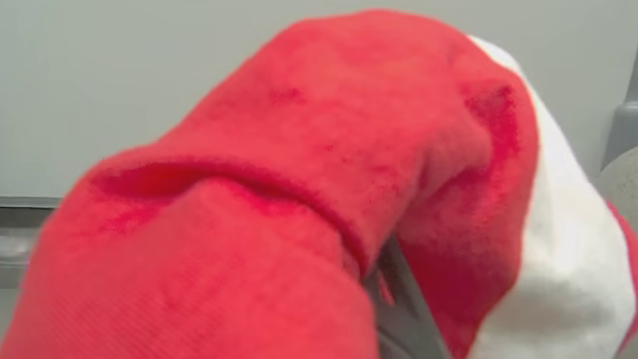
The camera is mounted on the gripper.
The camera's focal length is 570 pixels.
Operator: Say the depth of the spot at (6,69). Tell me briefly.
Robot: 76.0 centimeters.
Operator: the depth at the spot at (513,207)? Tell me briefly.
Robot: Looks like 10.6 centimeters.
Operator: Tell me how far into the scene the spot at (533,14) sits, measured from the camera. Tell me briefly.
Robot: Roughly 62.5 centimeters from the viewpoint.
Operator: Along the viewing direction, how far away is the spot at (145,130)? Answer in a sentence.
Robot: The depth is 78.1 centimeters.
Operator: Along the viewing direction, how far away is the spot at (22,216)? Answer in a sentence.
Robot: The camera is 93.4 centimeters from the spot at (22,216).
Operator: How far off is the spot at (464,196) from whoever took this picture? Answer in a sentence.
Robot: The depth is 10.4 centimeters.
